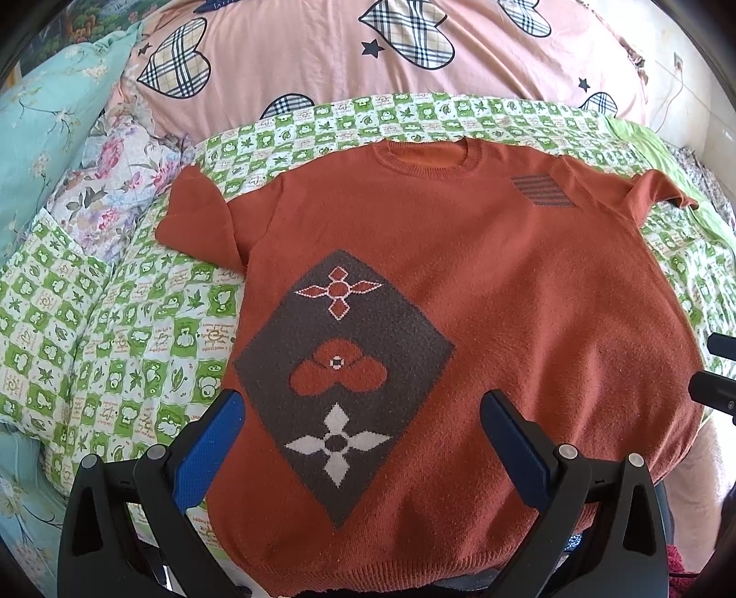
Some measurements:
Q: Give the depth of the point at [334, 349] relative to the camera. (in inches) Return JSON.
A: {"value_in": 8.4}
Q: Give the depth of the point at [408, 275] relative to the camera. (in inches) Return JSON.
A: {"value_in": 9.7}
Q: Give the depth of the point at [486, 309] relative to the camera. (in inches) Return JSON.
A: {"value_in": 8.6}
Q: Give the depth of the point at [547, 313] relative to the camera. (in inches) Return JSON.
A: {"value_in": 8.1}
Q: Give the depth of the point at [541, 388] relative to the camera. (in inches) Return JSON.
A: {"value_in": 6.8}
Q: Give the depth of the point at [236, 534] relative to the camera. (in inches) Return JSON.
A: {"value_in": 5.4}
